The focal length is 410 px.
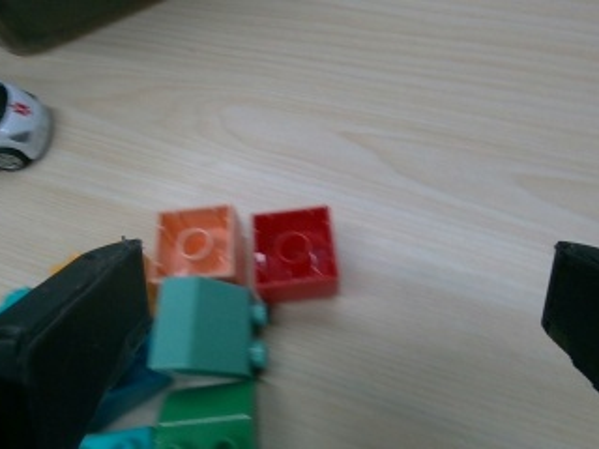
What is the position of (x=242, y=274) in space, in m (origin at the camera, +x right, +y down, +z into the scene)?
(-0.023, 0.020, 0.162)

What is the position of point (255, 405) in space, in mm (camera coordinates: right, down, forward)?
(-15, 64, 144)

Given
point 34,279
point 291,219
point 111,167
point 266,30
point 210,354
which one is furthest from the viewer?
point 266,30

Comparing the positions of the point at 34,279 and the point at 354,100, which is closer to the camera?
the point at 34,279

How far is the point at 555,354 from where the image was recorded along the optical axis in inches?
5.97

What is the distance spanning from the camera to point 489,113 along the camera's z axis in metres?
0.21

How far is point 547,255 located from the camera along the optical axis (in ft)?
0.56

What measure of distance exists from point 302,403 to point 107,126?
0.584 ft

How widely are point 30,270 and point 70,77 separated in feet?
0.41

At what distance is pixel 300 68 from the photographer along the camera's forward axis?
23.6 cm

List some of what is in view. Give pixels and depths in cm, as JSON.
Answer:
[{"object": "orange brick", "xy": [197, 242], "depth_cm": 16.4}, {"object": "teal brick", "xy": [201, 326], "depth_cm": 13.8}, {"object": "red brick", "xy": [292, 251], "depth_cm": 16.2}]

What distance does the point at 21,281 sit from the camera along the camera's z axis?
0.606 ft

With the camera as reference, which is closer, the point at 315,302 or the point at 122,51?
the point at 315,302

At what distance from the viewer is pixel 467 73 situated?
224mm

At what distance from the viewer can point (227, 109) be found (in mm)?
225

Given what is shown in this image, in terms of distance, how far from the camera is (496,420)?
0.14 metres

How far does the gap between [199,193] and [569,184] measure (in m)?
0.17

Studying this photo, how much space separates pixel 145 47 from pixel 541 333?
0.27 m
